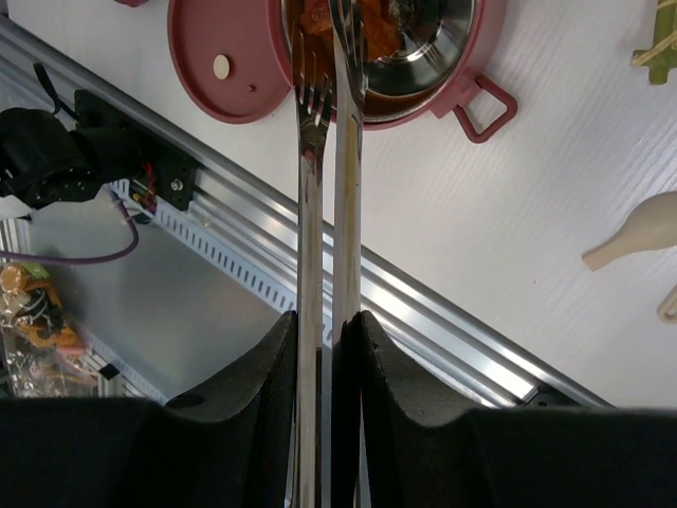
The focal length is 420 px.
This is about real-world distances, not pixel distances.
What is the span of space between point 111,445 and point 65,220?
29.86 inches

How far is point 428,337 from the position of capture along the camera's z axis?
0.399 m

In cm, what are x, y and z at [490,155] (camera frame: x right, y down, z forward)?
(11.3, -7.6, 30.7)

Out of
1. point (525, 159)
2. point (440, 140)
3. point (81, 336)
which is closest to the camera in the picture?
point (525, 159)

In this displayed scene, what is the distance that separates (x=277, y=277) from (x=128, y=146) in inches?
8.86

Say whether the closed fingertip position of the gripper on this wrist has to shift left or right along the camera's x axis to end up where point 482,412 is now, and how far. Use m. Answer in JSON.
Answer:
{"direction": "right", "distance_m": 0.017}

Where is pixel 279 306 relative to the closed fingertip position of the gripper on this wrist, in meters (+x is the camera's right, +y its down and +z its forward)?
(-0.064, 0.036, 0.333)

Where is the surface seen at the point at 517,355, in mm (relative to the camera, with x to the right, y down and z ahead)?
(157, 85, 361)

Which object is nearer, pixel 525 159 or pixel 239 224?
pixel 525 159

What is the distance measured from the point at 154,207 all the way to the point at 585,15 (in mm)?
480

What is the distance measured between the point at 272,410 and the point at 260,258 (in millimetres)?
401

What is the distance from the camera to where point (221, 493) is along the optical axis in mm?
54

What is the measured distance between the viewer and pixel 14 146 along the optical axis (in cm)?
37.2

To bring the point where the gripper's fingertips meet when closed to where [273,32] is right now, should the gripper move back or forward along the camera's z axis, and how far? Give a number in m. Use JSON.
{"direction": "forward", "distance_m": 0.132}

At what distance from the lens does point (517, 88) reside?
280 millimetres

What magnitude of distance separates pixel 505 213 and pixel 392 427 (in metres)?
0.288

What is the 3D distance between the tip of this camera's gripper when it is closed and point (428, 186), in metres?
0.220

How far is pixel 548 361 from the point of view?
1.144 ft

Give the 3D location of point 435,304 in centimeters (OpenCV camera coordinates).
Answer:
(8.9, 4.3, 38.2)

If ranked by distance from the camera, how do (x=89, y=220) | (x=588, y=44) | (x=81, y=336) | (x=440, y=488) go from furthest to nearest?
(x=81, y=336) → (x=89, y=220) → (x=588, y=44) → (x=440, y=488)

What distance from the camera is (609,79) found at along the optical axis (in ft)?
0.833

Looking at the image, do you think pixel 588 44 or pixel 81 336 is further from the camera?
pixel 81 336

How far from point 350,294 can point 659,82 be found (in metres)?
0.218

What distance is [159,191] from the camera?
1.633 ft

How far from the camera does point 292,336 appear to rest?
11.9cm

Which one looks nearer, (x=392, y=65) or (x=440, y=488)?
(x=440, y=488)

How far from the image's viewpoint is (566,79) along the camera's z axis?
0.869 ft
